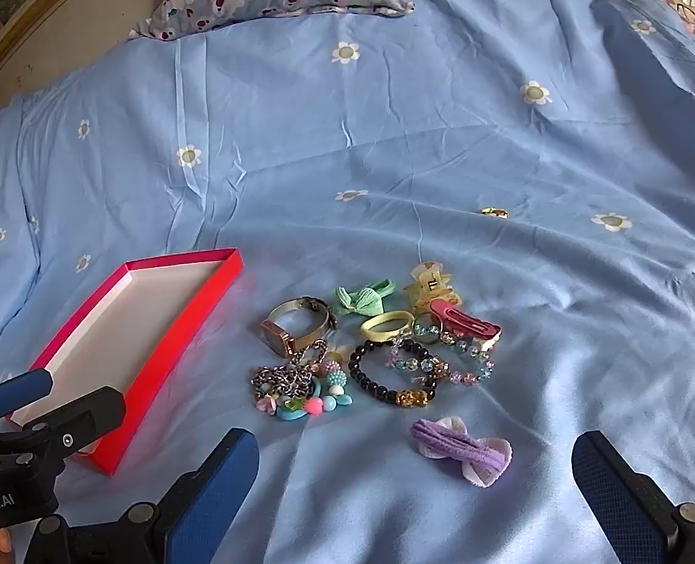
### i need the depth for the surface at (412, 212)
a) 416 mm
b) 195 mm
a

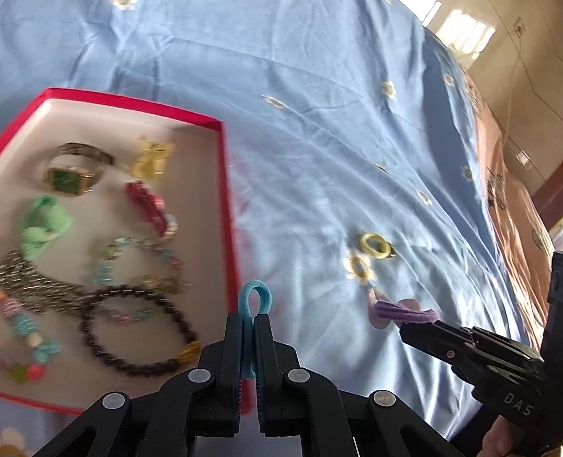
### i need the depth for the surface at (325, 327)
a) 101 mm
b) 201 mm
b

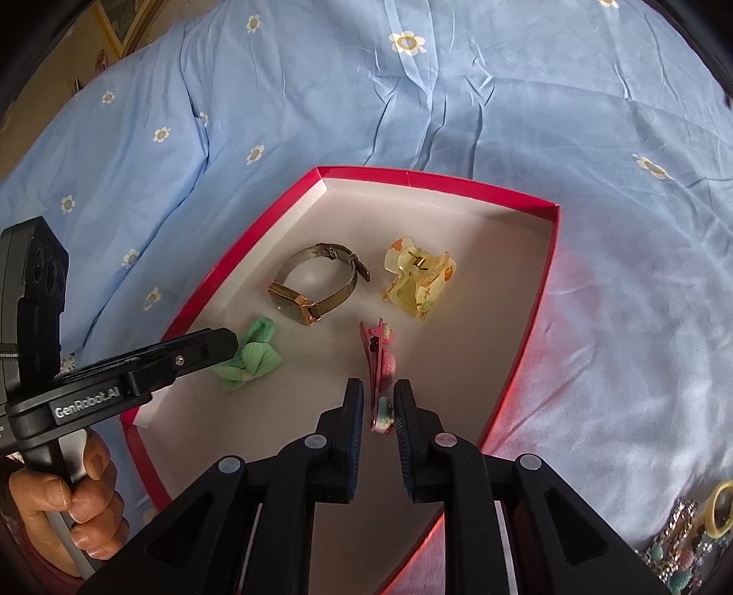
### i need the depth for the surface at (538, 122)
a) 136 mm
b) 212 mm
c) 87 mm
b

